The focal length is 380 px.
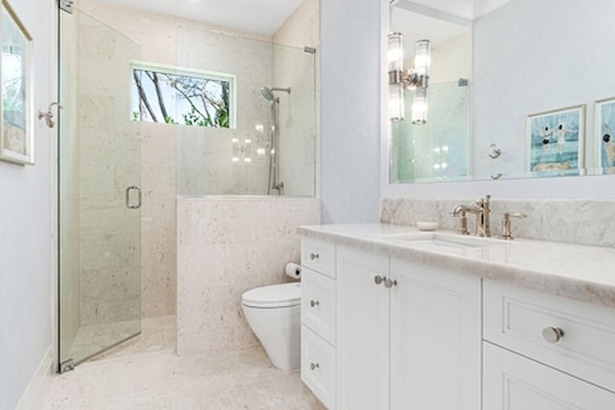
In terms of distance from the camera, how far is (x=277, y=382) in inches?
82.5

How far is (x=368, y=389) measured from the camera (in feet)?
4.40

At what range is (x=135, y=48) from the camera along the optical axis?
9.37 feet

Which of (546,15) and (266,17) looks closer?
(546,15)

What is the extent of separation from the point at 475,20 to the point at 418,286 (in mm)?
1188

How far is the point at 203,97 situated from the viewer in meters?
2.96

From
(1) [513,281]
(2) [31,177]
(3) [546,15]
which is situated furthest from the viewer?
(2) [31,177]

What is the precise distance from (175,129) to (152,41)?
767 millimetres

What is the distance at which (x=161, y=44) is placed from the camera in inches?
127

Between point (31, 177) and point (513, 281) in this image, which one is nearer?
point (513, 281)

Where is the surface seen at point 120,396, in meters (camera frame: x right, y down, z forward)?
(-0.93, 0.96, 1.96)

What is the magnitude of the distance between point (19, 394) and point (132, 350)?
101 centimetres

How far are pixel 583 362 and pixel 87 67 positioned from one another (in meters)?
2.97

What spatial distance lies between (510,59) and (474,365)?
1.15 m

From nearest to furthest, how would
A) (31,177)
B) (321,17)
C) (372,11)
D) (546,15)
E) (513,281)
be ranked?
(513,281)
(546,15)
(31,177)
(372,11)
(321,17)

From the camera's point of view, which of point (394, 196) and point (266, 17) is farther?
point (266, 17)

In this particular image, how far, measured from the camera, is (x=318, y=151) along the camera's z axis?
284cm

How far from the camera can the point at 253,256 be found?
8.66 ft

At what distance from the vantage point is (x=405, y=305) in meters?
1.16

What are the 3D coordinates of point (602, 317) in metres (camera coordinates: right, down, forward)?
(0.52, 0.20, 0.65)

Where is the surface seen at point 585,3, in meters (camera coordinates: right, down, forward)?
(0.89, -0.64, 1.17)

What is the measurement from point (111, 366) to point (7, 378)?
0.94 metres

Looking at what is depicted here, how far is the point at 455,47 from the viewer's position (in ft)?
5.50
